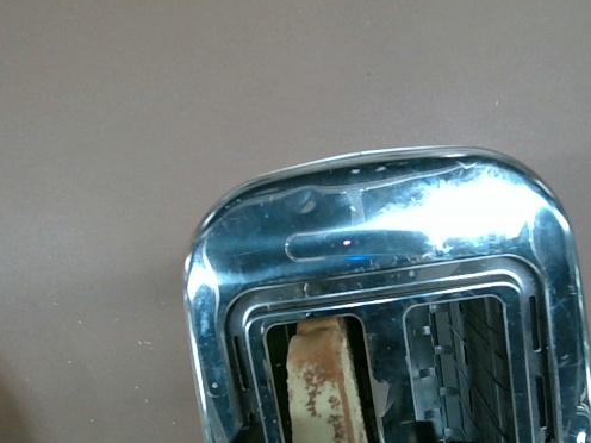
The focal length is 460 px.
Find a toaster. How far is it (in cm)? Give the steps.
Location: (439, 249)
Edges: (194, 374), (585, 323)
Size in pixels = sqrt((585 - 194)^2 + (374 - 323)^2) = 394 px
Real size: about 14.9 cm
Distance = focal length * real size / size in pixels = 460 * 14.9 / 394 = 17.4 cm
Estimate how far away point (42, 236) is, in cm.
34.9
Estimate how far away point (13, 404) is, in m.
0.364
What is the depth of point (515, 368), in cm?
17.8
